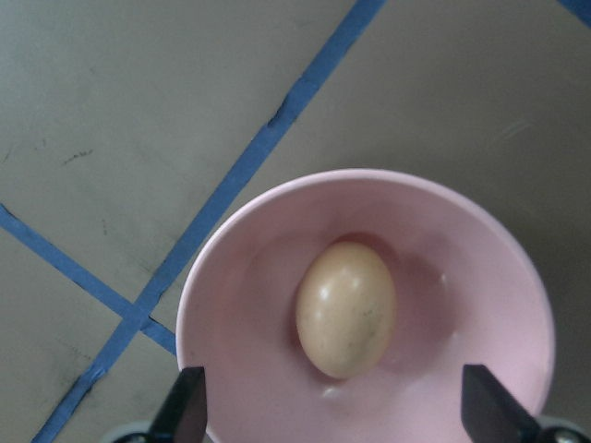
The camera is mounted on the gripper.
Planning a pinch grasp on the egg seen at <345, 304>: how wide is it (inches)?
Approximately 1.8 in
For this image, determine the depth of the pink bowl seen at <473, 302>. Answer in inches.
Approximately 6.9 in
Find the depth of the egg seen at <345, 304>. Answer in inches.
Approximately 7.3 in
